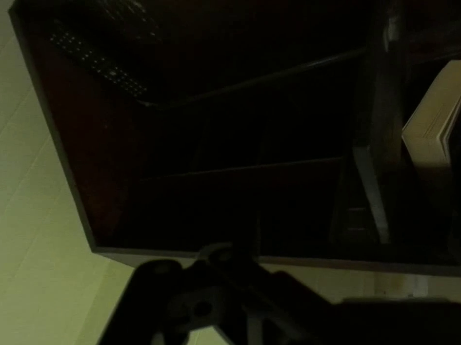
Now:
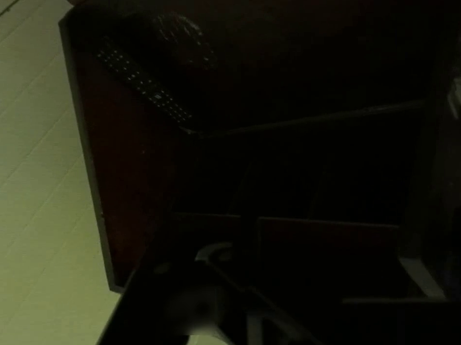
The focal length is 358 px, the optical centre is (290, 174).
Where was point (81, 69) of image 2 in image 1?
[36, 53]
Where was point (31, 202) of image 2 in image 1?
[3, 191]
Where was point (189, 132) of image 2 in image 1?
[147, 105]
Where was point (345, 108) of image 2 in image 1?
[281, 68]
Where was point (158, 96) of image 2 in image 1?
[112, 72]
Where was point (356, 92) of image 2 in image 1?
[288, 52]
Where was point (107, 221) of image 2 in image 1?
[81, 191]
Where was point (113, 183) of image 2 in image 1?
[82, 156]
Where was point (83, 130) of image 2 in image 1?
[46, 110]
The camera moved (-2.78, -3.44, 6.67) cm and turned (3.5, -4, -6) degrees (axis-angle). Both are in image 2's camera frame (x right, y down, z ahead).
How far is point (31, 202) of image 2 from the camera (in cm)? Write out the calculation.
Match in image 1: (3, 191)
Lens distortion: small
Without the rotation = (3, 191) rotated by (-3.5, 4, 6) degrees = (40, 184)
Shift in y = 184 - 202 = -18 px
Pixels from centre = 184 - 174 = 10 px
Depth = (focal length · move down - pixels from centre · move ahead) / shift = (358 · (-3.44) - 10 · 6.67) / (-18) = (-1231.52 - 66.7) / (-18) = -1298.22 / (-18) = 72.1 cm
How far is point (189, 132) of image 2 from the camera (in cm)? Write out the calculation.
Match in image 1: (147, 105)
Lens distortion: small
Without the rotation = (147, 105) rotated by (-3.5, 4, 6) degrees = (183, 116)
Shift in y = 116 - 132 = -16 px
Pixels from centre = 116 - 174 = -58 px
Depth = (focal length · move down - pixels from centre · move ahead) / shift = (358 · (-3.44) - (-58) · 6.67) / (-16) = (-1231.52 - (-386.86)) / (-16) = -844.66 / (-16) = 52.8 cm
